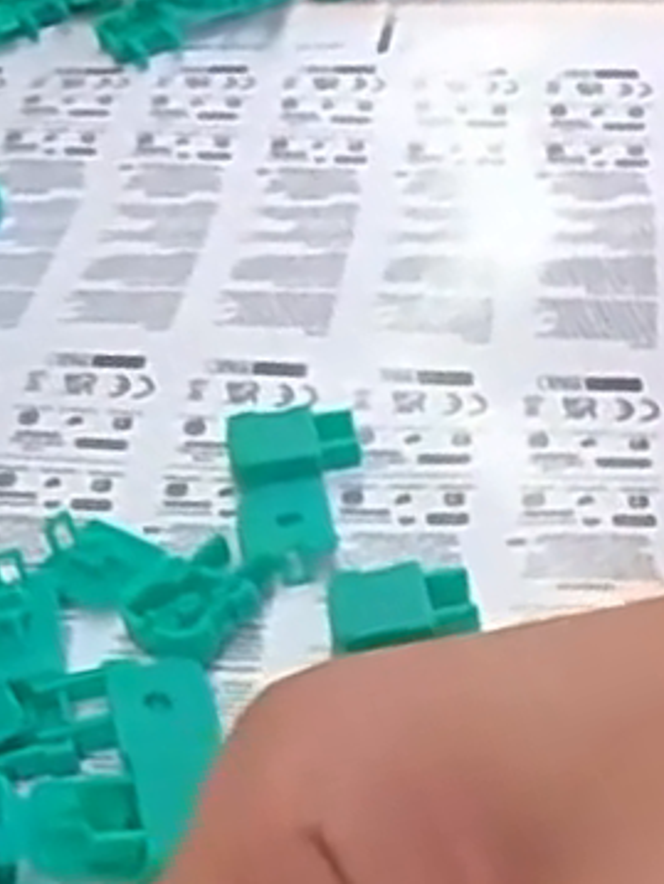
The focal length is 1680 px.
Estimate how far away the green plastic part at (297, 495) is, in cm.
32.4
